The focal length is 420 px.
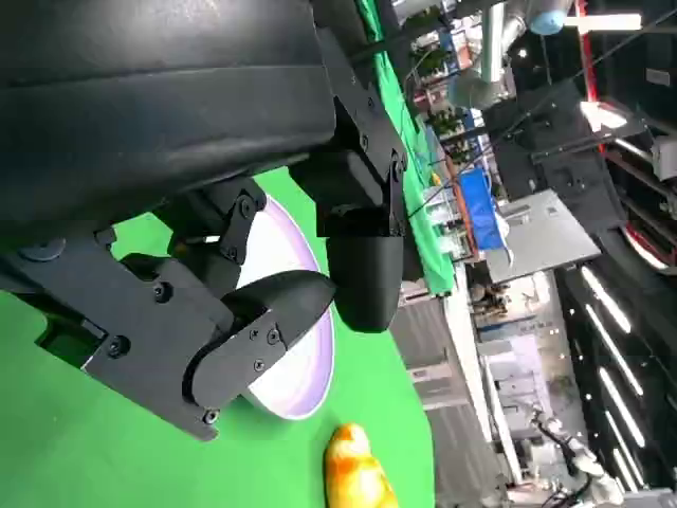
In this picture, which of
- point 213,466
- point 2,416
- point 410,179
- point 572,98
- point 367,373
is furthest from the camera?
point 572,98

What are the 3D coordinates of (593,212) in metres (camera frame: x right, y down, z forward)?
(1.287, -0.225, 2.132)

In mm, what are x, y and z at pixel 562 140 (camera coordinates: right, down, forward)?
(1152, -613, 2186)

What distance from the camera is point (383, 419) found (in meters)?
0.590

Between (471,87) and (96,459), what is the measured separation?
1.514 meters

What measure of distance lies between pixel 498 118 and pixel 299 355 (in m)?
2.232

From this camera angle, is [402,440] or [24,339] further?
[402,440]

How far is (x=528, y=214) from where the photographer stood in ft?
5.392

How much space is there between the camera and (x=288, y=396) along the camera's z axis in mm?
342

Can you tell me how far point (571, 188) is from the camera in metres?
2.164

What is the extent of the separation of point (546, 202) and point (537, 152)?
0.696 meters

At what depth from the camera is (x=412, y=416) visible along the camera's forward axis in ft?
2.423

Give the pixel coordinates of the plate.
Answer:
(302, 350)

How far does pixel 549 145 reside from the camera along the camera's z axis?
220.4cm

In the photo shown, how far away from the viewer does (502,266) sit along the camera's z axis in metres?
1.452

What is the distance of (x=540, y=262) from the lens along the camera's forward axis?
4.647 feet

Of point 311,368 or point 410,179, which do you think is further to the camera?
point 410,179

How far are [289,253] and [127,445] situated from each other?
23.9 cm
